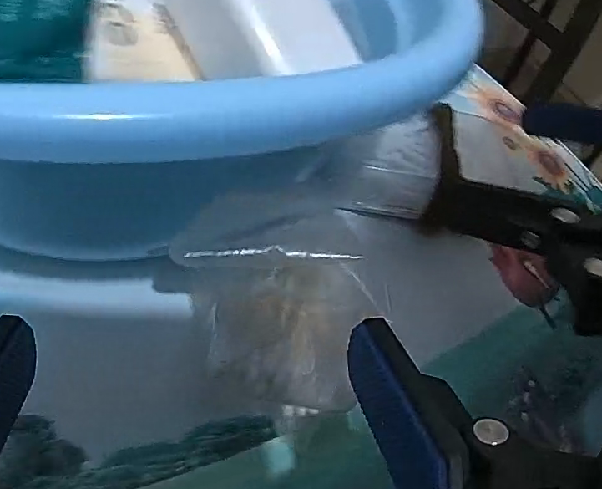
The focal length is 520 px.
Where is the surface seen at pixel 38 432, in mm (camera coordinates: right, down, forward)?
(-69, 54, 122)

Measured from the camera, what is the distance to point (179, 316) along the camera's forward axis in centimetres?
15.9

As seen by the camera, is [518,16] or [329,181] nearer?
[329,181]

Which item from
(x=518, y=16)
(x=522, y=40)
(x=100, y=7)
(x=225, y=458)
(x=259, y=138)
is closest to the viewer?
(x=259, y=138)

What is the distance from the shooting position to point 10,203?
10.8 centimetres

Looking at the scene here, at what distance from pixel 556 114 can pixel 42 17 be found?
22.3cm

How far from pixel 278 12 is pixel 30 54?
0.060 metres

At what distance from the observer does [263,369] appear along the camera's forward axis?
15.7 cm

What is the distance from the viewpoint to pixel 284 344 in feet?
0.538

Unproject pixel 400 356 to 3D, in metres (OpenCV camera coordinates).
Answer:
(0.021, 0.023, 0.103)

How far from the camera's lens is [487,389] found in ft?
0.577

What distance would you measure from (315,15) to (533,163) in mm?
214

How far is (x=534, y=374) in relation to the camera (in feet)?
0.612

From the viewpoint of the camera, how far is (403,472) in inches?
3.40

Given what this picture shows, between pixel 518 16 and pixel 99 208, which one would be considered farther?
pixel 518 16

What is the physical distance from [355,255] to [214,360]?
7.1 cm

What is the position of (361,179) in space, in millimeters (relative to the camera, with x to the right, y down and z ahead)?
(24, -25, 198)

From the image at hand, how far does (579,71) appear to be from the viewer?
4.810ft

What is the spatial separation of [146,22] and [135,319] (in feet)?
0.295

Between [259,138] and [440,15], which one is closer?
[259,138]

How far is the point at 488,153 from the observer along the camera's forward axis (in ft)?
0.891

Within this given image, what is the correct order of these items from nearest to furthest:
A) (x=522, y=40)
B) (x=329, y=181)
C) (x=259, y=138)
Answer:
(x=259, y=138) < (x=329, y=181) < (x=522, y=40)

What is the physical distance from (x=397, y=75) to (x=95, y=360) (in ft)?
0.372
